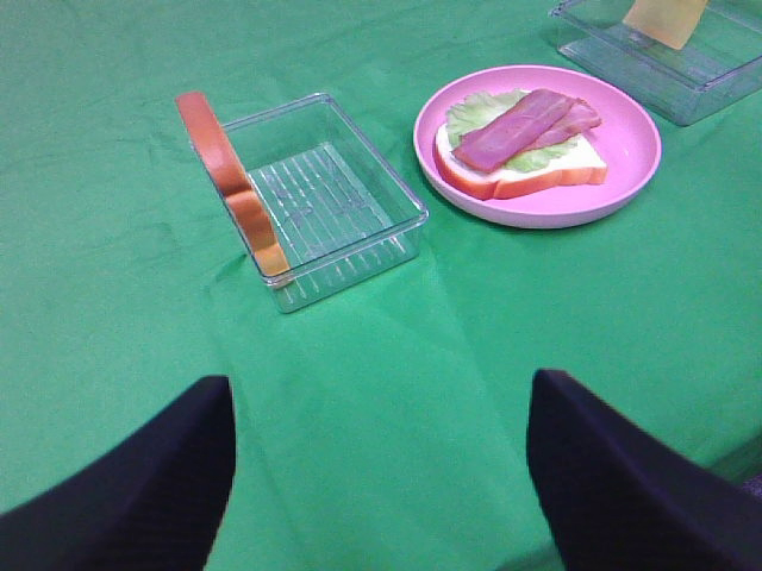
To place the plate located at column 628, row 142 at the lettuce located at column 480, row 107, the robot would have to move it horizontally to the left in the image.
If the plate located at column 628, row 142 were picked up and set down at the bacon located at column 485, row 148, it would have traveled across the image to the left.
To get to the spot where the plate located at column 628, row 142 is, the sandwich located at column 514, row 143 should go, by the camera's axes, 10.8 cm to the right, 0.7 cm up and 3.1 cm forward.
